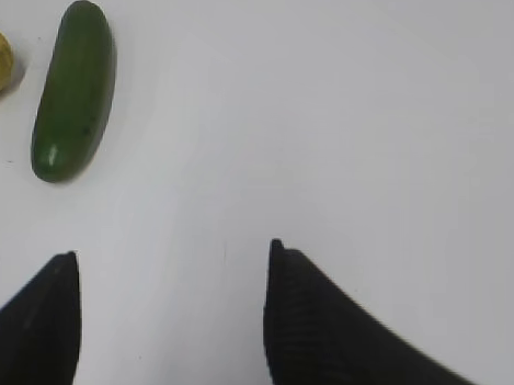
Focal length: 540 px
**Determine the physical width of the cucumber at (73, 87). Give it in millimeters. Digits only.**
53

